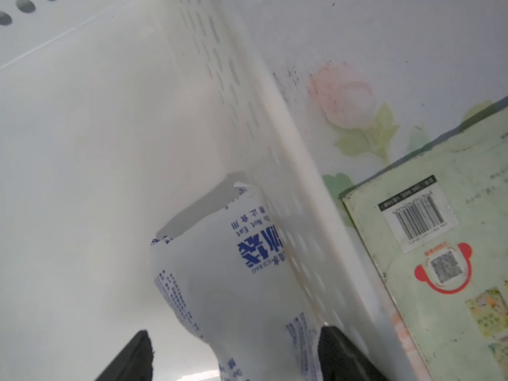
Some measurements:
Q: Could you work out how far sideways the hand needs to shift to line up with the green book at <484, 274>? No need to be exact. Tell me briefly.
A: Approximately 14 centimetres to the right.
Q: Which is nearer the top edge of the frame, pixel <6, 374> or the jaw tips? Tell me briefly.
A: The jaw tips are nearer the top of the frame than pixel <6, 374>.
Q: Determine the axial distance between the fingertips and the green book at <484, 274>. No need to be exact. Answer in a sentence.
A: That'd be 4 centimetres.
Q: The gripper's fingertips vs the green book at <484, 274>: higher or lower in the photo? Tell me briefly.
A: In the photo, the gripper's fingertips appear lower than the green book at <484, 274>.
